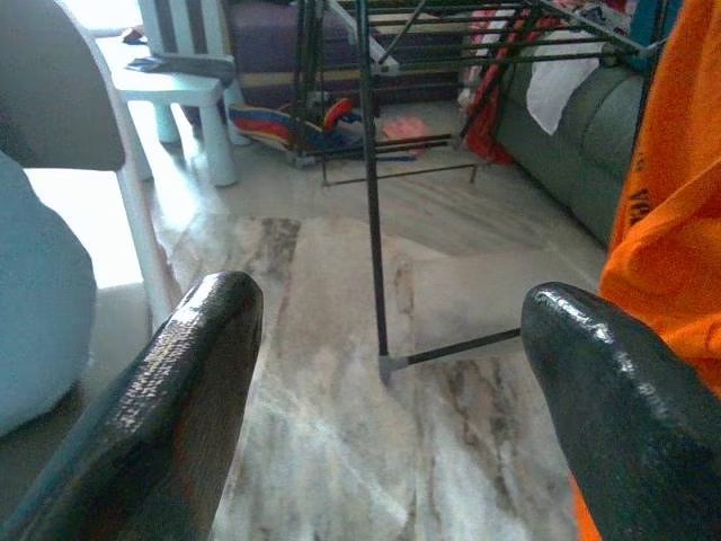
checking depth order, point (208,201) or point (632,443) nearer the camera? I'd say point (632,443).
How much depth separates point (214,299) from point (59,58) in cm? Approximately 26.8 cm.
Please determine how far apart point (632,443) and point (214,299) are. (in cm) Looks like 6.9 cm.
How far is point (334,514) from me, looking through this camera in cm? Approximately 68.8 cm.
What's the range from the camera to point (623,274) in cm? 31.6 cm or so.
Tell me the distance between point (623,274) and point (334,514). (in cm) Approximately 57.0 cm.
